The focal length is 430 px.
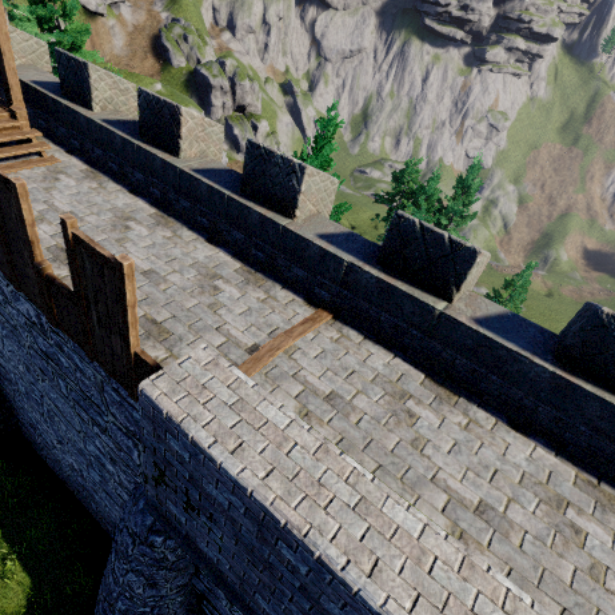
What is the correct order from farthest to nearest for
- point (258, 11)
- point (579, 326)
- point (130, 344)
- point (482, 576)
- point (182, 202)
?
point (258, 11), point (182, 202), point (579, 326), point (130, 344), point (482, 576)

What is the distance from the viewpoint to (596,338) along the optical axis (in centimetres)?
573

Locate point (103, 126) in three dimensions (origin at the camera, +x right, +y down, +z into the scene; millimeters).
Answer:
(-4547, -3956, 9366)

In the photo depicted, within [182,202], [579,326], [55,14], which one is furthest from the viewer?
[55,14]

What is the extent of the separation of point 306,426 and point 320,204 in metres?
4.92

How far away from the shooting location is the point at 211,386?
4.43 m

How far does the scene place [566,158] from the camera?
281ft

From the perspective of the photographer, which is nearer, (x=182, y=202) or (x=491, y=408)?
(x=491, y=408)

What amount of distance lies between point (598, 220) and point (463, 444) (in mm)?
91620

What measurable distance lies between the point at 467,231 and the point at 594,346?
245 feet

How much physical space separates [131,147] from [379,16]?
83166mm

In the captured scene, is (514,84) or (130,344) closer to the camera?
(130,344)

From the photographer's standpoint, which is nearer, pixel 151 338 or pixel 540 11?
pixel 151 338

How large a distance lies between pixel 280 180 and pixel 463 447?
5078 millimetres

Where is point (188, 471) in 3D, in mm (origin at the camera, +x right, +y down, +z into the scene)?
(-1287, 1776, 4339)

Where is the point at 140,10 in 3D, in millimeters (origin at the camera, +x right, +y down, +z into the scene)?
(-21814, -37918, 56442)

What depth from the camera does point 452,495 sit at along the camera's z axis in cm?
529

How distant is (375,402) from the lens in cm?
621

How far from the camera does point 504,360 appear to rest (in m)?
6.24

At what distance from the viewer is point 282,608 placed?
431cm

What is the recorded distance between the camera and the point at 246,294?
7478 millimetres

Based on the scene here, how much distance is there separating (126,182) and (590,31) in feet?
344

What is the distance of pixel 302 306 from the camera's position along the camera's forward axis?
298 inches
